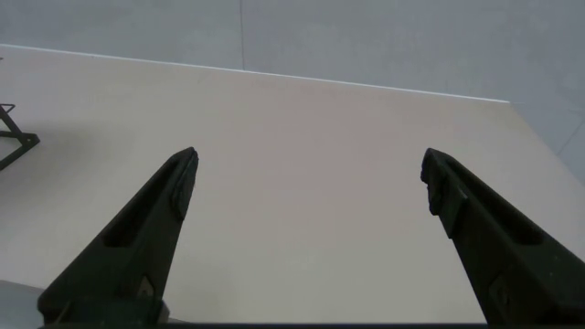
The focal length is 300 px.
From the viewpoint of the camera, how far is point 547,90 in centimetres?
66.6

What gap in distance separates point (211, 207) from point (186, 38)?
54.0 centimetres

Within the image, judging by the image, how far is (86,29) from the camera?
0.764m

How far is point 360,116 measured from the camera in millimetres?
535

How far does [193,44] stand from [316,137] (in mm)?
463

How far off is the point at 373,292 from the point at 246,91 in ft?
1.398

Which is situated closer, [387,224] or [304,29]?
[387,224]

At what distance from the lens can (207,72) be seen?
63.7 centimetres

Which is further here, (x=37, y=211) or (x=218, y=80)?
(x=218, y=80)

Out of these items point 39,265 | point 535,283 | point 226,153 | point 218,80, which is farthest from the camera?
point 218,80

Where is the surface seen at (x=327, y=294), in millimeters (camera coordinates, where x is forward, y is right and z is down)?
(304, 37, 133)

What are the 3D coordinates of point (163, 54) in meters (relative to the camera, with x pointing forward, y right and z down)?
(0.762, -0.331, -0.288)

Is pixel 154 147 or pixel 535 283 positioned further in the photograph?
pixel 154 147

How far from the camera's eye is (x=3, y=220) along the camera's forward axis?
0.352 meters

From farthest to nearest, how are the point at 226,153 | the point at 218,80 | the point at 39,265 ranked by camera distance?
the point at 218,80, the point at 226,153, the point at 39,265

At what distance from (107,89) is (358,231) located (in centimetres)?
54.2

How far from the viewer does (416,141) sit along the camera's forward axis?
19.36 inches

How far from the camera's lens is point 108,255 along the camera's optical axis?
0.068 m

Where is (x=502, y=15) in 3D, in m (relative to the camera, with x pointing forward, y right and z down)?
(0.586, 0.423, -0.300)

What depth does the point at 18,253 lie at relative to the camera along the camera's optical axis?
32.2 centimetres

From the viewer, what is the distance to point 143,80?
603 mm

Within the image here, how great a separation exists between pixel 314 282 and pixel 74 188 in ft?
1.097

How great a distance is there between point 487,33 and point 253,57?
51.8 cm
